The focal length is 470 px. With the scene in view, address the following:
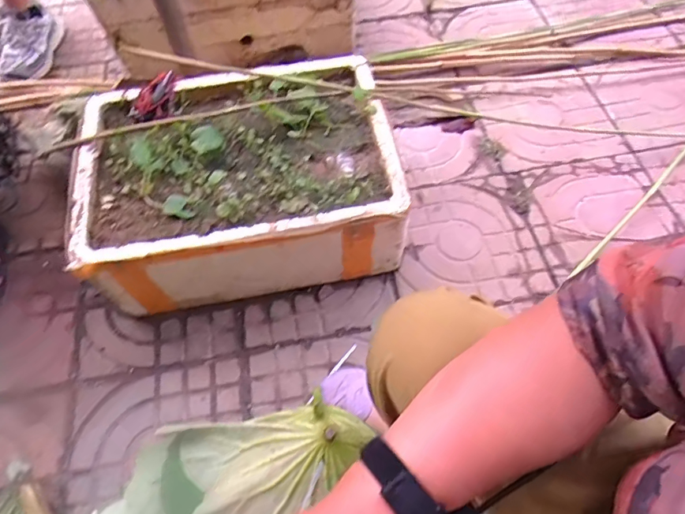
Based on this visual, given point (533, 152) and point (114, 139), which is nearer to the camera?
point (114, 139)

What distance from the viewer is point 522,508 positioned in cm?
40.1

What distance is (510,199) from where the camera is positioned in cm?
109.9

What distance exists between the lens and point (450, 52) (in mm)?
1343

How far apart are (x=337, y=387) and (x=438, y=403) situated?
517 mm

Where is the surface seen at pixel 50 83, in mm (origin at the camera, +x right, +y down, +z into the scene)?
(-773, -461, 1252)

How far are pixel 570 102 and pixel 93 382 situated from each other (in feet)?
4.48

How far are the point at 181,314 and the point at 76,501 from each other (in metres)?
0.35

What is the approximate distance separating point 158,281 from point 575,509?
2.296ft

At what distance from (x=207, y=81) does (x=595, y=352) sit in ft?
3.15

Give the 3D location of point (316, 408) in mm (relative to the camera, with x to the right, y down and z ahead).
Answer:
(-40, 238, 740)

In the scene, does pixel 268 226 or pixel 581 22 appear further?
pixel 581 22

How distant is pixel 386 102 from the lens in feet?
4.14

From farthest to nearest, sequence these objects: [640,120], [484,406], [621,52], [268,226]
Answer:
[621,52] → [640,120] → [268,226] → [484,406]

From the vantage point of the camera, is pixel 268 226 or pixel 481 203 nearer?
pixel 268 226

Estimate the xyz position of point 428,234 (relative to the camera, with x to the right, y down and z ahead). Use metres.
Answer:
(0.189, -0.049, 1.035)

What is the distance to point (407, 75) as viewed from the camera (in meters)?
1.30

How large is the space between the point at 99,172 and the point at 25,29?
790 millimetres

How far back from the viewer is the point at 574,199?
1098 mm

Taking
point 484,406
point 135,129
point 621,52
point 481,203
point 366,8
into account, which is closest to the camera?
point 484,406

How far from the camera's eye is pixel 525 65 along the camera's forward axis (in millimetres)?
1429

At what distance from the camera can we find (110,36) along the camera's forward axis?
1125mm

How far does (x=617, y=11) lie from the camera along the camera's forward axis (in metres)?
1.71
